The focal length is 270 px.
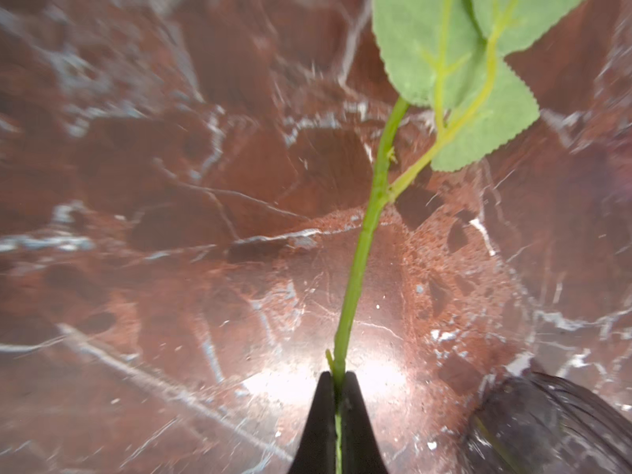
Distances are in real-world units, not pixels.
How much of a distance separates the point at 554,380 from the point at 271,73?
0.795 ft

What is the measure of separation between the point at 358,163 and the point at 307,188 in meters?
0.03

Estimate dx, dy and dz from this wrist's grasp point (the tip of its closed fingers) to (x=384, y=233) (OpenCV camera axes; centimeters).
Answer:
(3.1, -5.2, 5.2)

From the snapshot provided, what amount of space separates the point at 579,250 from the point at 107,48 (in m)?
0.28

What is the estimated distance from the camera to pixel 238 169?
132 millimetres

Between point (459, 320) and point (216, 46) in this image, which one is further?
point (459, 320)

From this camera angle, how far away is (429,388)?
0.537ft

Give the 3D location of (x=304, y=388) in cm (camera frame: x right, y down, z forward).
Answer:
(-0.6, 8.1, 15.2)

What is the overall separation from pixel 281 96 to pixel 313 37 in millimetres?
30

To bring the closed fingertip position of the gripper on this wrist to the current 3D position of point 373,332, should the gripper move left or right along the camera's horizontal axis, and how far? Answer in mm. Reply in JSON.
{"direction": "right", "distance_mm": 26}

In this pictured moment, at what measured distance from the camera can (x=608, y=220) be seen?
0.16 m

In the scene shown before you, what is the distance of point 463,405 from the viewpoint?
6.65 inches

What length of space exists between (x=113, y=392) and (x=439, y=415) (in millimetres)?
186

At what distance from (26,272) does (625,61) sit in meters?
0.34

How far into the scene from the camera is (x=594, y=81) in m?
0.15

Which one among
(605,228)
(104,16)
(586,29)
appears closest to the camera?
(104,16)

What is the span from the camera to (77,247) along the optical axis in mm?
130

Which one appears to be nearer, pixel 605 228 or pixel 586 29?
pixel 586 29

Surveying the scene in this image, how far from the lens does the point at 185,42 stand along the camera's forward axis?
0.404 ft

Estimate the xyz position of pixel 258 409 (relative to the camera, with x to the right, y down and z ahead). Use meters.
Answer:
(-0.031, 0.089, 0.151)

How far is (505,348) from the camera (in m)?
0.17

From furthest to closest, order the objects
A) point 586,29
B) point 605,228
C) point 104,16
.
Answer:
1. point 605,228
2. point 586,29
3. point 104,16

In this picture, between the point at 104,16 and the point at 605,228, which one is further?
the point at 605,228

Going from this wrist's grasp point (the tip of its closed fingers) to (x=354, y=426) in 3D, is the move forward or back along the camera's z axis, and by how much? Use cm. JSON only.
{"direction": "back", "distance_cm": 2.6}

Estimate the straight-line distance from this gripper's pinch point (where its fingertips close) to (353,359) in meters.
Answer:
0.06

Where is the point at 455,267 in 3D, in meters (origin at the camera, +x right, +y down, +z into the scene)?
(0.085, 0.017, 0.154)

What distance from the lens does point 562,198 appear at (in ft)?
0.52
